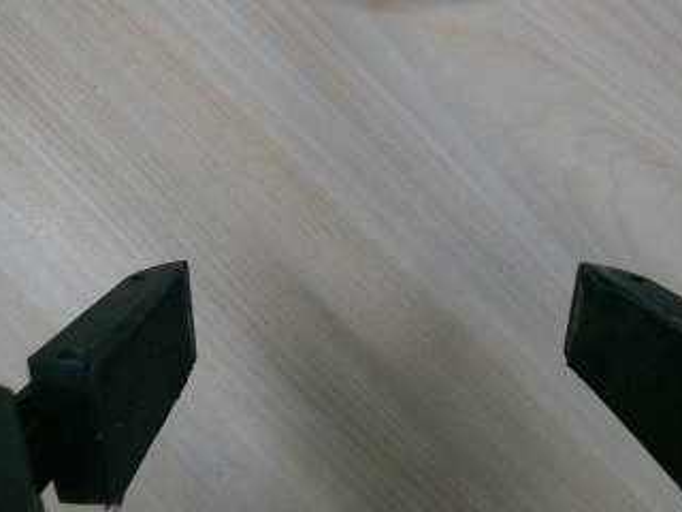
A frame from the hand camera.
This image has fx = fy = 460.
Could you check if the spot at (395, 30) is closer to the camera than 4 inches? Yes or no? no
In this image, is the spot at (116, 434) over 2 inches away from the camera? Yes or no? yes
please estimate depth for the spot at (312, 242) Its depth is about 5.2 inches.
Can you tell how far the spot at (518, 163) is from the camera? Roughly 5.4 inches.
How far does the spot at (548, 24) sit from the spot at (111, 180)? Estimated: 5.4 inches.
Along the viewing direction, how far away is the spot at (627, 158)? About 5.4 inches.
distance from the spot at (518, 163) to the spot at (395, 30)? Roughly 2.1 inches.
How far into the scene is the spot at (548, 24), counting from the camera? I'd say 5.5 inches.
